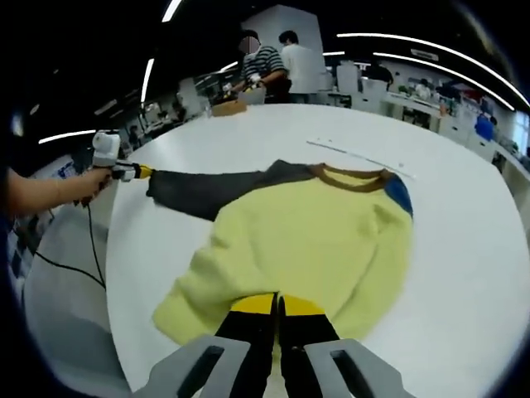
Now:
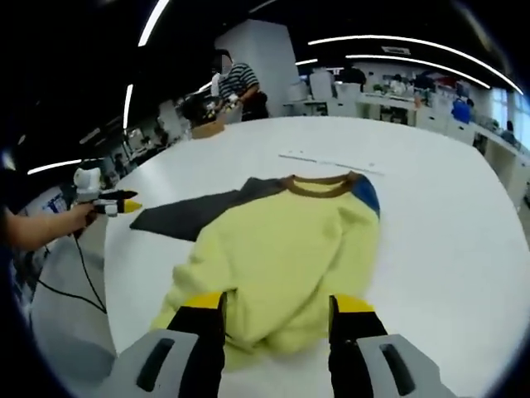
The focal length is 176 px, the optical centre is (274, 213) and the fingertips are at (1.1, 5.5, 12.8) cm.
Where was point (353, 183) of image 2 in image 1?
[385, 181]
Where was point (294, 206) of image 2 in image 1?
[325, 197]
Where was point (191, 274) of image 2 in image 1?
[215, 262]
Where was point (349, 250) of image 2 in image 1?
[383, 252]
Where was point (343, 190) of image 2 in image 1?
[376, 186]
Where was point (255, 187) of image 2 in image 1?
[282, 171]
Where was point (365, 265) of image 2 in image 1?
[400, 271]
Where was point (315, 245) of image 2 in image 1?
[348, 242]
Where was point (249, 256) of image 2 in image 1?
[278, 247]
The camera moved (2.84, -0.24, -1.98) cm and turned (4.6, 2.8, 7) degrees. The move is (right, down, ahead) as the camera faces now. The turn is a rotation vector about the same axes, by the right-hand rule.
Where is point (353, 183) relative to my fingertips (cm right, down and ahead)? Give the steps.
Same point in image 1: (385, 181)
Lens distortion: too large to triangulate
Estimated depth: about 26.9 cm
Right of the camera: about 13.2 cm
Down from the camera: about -5.0 cm
From the fingertips = (right, down, depth) - fingertips = (13.2, -5.0, 26.9) - (1.1, 5.5, 12.8) = (12.1, -10.5, 14.1) cm
Between the fingers? no
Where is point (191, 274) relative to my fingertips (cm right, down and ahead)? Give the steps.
Same point in image 1: (215, 262)
Lens distortion: too large to triangulate
Estimated depth: about 15.4 cm
Right of the camera: about -8.2 cm
Down from the camera: about 6.1 cm
From the fingertips = (right, down, depth) - fingertips = (-8.2, 6.1, 15.4) - (1.1, 5.5, 12.8) = (-9.3, 0.6, 2.6) cm
Between the fingers? no
